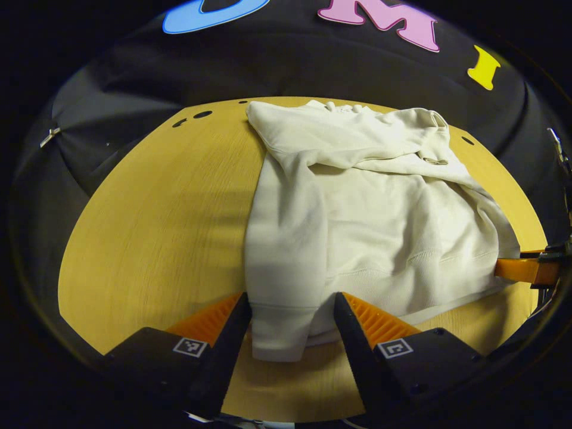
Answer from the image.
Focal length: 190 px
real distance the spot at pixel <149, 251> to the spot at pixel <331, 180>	22.7 cm
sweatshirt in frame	YES
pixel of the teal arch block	teal arch block not found
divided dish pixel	not in view
